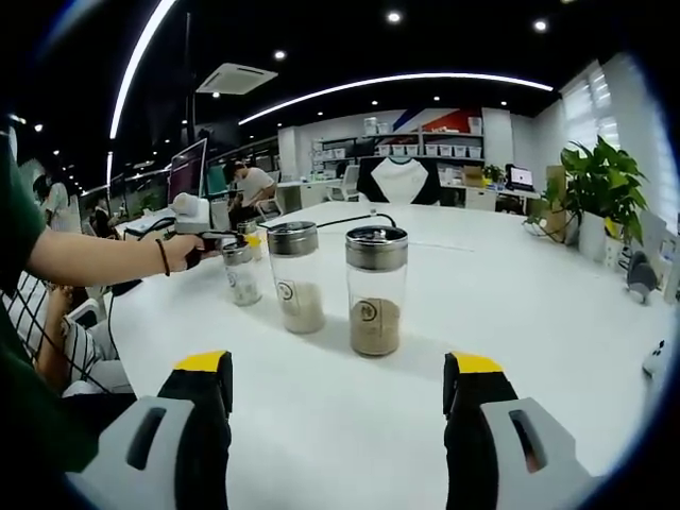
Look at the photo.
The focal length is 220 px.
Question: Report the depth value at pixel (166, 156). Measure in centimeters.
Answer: 408.0

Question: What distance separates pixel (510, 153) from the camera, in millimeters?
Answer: 3320

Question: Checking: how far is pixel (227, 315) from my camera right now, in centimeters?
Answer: 28.9

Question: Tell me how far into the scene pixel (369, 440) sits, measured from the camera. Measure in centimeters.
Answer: 12.3

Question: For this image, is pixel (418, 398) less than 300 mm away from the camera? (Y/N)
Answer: Y.

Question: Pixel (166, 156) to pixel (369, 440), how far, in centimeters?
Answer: 649.7

